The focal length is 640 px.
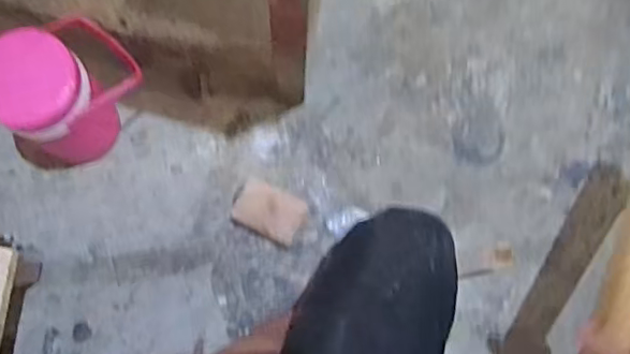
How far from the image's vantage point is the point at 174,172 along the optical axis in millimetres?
854

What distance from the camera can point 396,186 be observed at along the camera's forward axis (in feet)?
2.810

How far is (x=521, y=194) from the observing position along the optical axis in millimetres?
854

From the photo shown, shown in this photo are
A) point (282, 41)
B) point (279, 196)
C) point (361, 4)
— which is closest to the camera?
point (282, 41)

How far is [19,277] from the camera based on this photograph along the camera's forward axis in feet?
2.707

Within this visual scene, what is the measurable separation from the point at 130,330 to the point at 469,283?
44.3 centimetres

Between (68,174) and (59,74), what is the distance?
0.740ft

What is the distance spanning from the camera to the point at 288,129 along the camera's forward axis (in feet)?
2.849

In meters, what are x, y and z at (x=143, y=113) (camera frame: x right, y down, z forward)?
(-0.236, -0.088, 0.875)

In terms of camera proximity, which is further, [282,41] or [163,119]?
[163,119]

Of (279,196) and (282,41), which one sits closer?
(282,41)

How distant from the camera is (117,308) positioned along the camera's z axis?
82.3 cm

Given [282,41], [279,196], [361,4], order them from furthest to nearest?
1. [361,4]
2. [279,196]
3. [282,41]

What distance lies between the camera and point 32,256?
0.834 m

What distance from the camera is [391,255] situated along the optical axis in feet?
2.029

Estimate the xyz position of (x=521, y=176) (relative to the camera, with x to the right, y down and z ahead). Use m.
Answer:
(0.266, 0.000, 0.858)

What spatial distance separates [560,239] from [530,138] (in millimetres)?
136

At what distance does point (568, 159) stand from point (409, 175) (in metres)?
0.206

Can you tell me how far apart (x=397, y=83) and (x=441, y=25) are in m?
0.100

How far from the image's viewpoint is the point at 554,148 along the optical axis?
869mm

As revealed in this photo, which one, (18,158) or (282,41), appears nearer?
(282,41)

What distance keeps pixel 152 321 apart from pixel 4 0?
44.0 centimetres

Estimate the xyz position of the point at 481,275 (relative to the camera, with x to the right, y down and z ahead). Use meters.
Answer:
(0.212, 0.126, 0.835)
